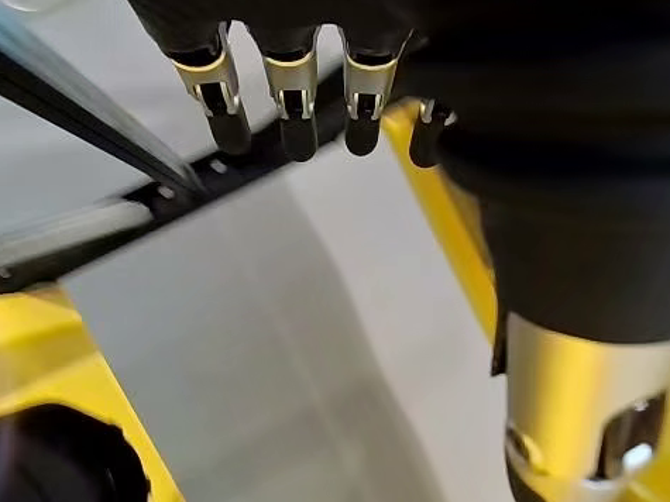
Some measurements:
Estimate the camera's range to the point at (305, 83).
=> Somewhere near 16.8 cm.
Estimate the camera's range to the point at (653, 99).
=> Somewhere near 5.1 cm.
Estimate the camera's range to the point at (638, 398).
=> Somewhere near 7.4 cm.
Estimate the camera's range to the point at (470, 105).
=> Somewhere near 6.4 cm.
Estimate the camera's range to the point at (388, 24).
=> Somewhere near 8.0 cm.
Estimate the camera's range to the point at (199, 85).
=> Somewhere near 13.9 cm.
